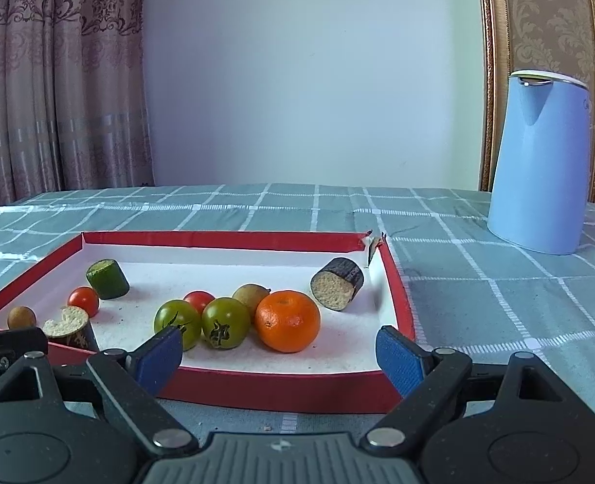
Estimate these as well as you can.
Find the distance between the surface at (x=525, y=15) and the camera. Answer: 71.1 centimeters
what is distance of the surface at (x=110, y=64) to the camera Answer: 111.0 centimeters
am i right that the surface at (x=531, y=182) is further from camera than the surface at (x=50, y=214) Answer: no
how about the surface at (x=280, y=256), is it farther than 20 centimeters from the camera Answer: yes
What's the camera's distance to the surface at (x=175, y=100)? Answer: 125.8 centimeters
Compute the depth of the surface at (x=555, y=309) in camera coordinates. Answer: 27.0 centimeters
